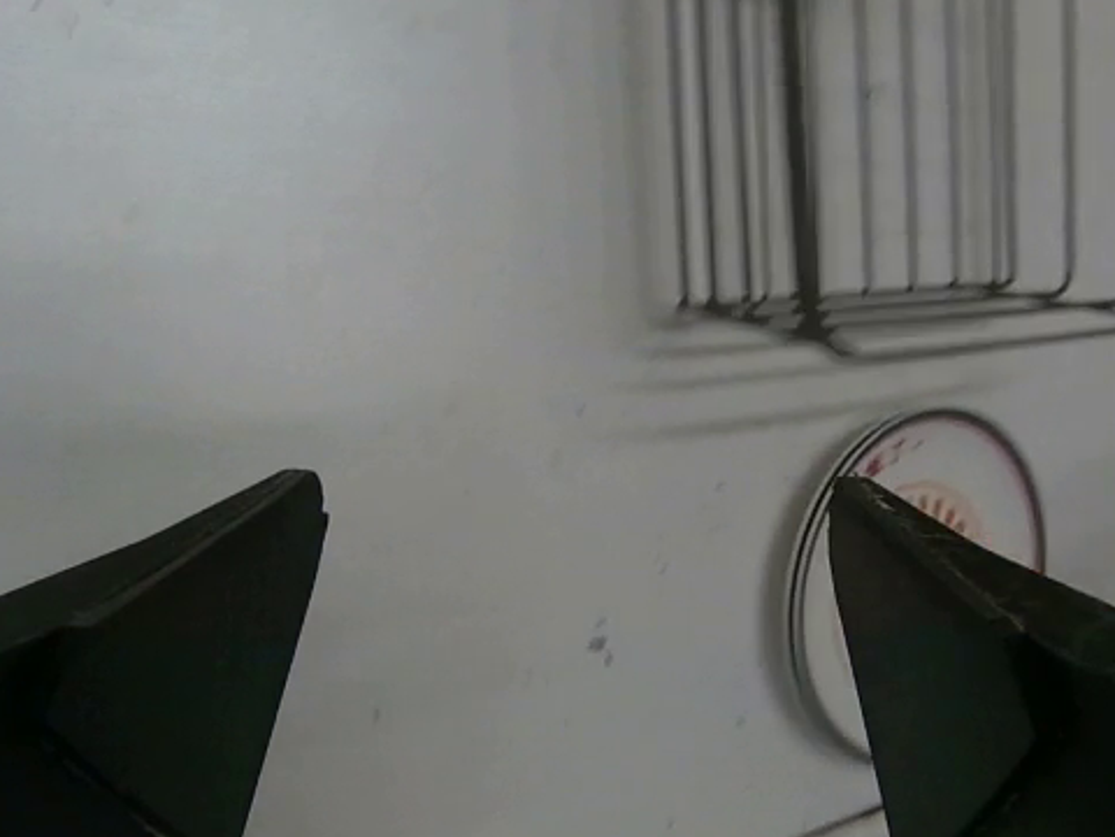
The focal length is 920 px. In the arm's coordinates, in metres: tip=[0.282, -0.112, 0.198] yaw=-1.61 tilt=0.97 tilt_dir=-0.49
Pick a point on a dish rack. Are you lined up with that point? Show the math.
Dish rack: pixel (953, 82)
Spot straight below the gripper: (292, 420)
Error right in the image ≈ 0.332 m
Error up in the image ≈ 0.161 m
Image right, in the arm's axes = (cos(yaw), sin(yaw)) = (cos(-1.61), sin(-1.61)) = (-0.039, -0.999)
Image up, in the arm's axes = (-sin(yaw), cos(yaw)) = (0.999, -0.039)
Move = error right × image right + error up × image up = 0.332 × (-0.039, -0.999) + 0.161 × (0.999, -0.039) = (0.148, -0.338) m
New position = tip + move = (0.282, -0.112) + (0.148, -0.338) = (0.430, -0.450) m
Length of the move = √(0.148² + (-0.338)²) = 0.369 m
Lined up (within 0.02 m)? 0.369 ≥ 0.02, so no
